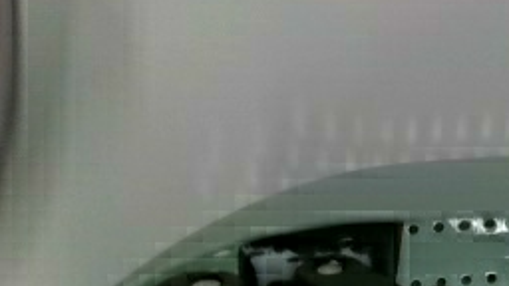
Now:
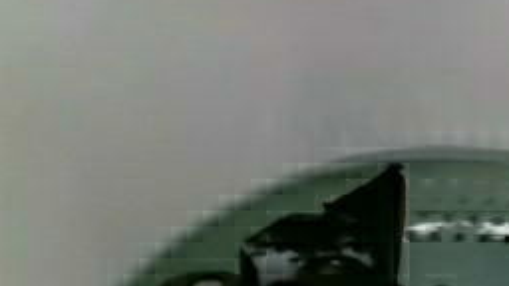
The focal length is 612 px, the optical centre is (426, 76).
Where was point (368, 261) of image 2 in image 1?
on the gripper
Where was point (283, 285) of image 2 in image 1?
on the gripper
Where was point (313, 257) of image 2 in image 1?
on the gripper
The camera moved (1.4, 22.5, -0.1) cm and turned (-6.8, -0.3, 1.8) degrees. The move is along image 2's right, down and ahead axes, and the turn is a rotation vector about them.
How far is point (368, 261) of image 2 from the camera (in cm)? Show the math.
Match in image 1: it moves with the camera, so can't triangulate
Estimated depth ~ 10.8 cm
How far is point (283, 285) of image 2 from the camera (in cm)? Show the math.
Match in image 1: it moves with the camera, so can't triangulate
Estimated depth ~ 10.6 cm
